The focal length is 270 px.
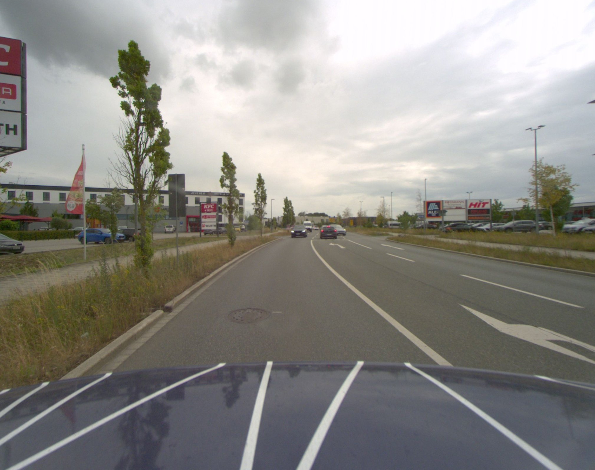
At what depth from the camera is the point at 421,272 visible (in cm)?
926

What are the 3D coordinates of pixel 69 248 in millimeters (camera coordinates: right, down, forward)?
(-18881, 1124, 20318)

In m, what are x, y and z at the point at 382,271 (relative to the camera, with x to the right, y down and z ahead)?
(2.76, 1.22, 9.38)

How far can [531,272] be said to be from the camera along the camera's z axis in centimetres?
1012

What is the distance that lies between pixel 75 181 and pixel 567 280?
73.1ft

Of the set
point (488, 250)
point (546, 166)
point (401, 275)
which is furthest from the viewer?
point (546, 166)

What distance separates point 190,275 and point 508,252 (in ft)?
51.8

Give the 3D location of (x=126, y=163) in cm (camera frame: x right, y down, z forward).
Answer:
(-436, -180, 635)

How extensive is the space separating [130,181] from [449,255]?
14.9 metres

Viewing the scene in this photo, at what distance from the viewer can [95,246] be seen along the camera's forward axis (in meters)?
22.5

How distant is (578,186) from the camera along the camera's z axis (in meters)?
18.1

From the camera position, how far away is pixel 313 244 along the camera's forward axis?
21807 mm

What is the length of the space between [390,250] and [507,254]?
5467 mm

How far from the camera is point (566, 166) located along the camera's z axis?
18790mm

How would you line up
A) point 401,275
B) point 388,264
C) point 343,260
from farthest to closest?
point 343,260 > point 388,264 > point 401,275

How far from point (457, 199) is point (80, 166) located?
135ft

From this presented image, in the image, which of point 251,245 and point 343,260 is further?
point 251,245

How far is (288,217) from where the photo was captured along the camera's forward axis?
49.1 m

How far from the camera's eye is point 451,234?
95.1 feet

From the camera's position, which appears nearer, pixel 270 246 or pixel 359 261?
pixel 359 261

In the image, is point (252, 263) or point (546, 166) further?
point (546, 166)

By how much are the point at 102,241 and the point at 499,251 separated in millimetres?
30377

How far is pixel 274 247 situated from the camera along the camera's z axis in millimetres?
19898
